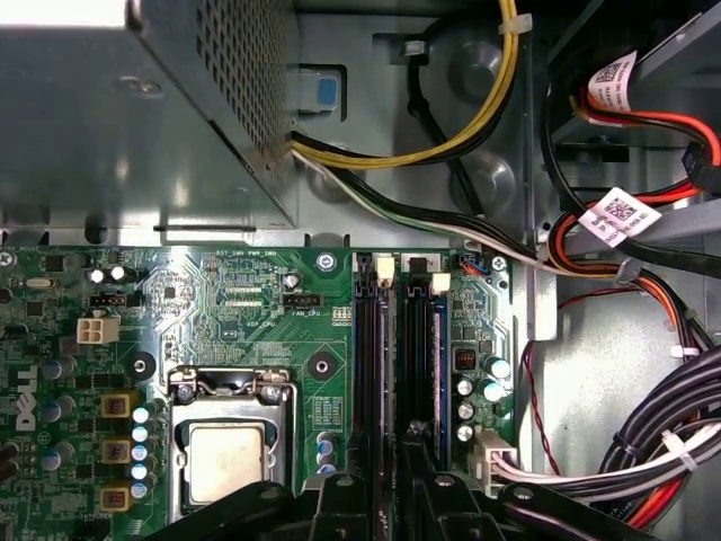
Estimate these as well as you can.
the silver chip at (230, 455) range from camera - 17.9 cm
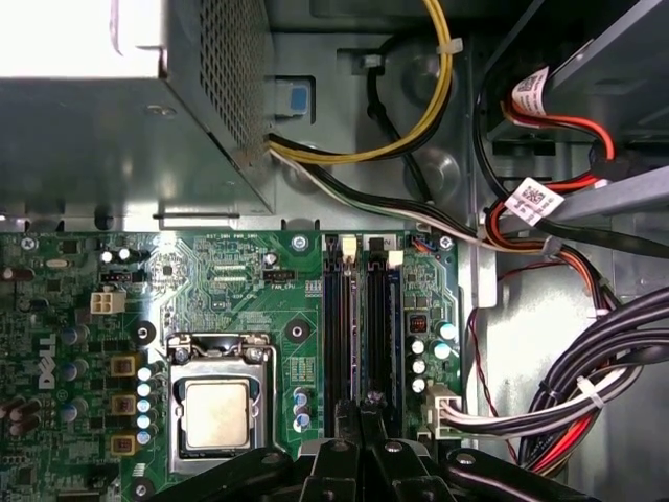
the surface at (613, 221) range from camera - 15.2 cm
